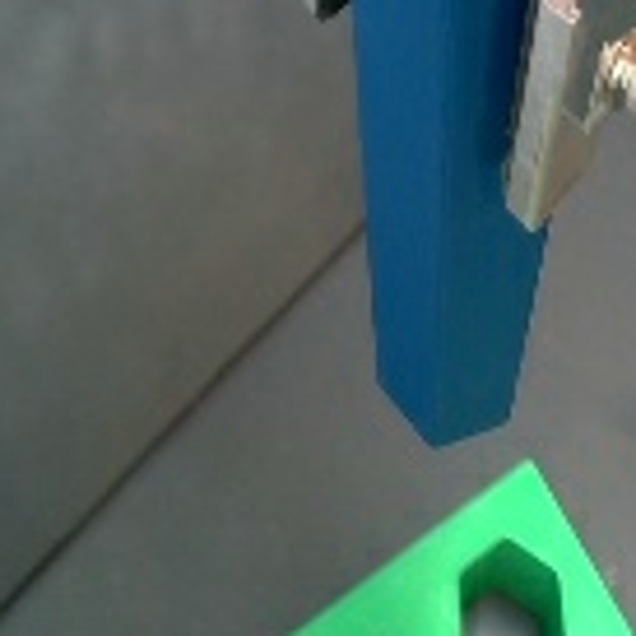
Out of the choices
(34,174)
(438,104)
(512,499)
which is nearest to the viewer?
(438,104)

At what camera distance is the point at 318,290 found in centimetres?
49.4

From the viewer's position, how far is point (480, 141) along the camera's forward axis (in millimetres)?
143

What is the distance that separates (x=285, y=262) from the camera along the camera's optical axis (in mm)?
483

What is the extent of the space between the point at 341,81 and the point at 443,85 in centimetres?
37.6

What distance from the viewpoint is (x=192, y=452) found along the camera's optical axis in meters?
0.449

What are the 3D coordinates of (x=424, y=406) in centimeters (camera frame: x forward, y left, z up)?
(22.3, -3.3, -2.0)

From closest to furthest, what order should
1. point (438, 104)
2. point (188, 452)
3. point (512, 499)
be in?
1. point (438, 104)
2. point (512, 499)
3. point (188, 452)

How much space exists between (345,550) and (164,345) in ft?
0.459

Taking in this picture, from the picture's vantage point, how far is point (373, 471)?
0.434 metres

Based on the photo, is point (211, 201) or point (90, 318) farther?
point (211, 201)

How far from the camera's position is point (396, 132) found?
0.153m

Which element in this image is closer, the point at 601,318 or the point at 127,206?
the point at 127,206

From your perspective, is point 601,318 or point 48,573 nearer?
point 48,573

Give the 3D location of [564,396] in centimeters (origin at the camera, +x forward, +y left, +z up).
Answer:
(44.4, -15.3, -3.7)

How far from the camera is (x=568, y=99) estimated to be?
0.115m

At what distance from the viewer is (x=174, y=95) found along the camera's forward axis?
0.443m

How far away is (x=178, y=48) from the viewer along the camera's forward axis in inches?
17.42

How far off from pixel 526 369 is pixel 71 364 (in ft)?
0.888

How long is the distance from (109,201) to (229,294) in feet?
0.277

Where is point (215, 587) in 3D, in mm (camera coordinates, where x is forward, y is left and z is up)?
(412, 54, -108)

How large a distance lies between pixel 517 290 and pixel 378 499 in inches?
9.82

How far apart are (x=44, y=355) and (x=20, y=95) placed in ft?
0.352
